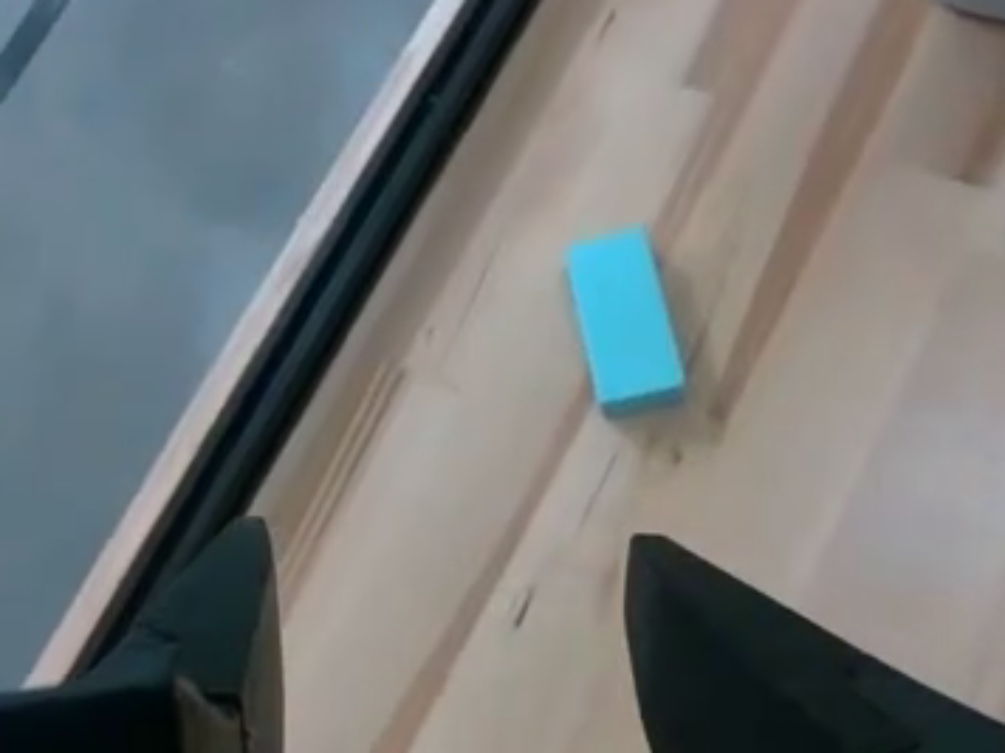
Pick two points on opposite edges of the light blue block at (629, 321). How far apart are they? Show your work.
True size ≈ 3.1 cm
Edge pixels: (580, 334), (671, 311)
Size in pixels = √((671 - 580)² + (334 - 311)²) = 94 px
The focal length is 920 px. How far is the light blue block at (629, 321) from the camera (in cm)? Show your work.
Distance from the camera = focal length · true size / size in pixels = 920 · 3.1 / 94 = 30.3 cm
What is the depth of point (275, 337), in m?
0.33
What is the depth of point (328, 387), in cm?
34.1
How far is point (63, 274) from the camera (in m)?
1.52
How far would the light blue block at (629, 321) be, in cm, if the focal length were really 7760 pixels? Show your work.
Distance from the camera = focal length · true size / size in pixels = 7760 · 3.1 / 94 = 255.9 cm
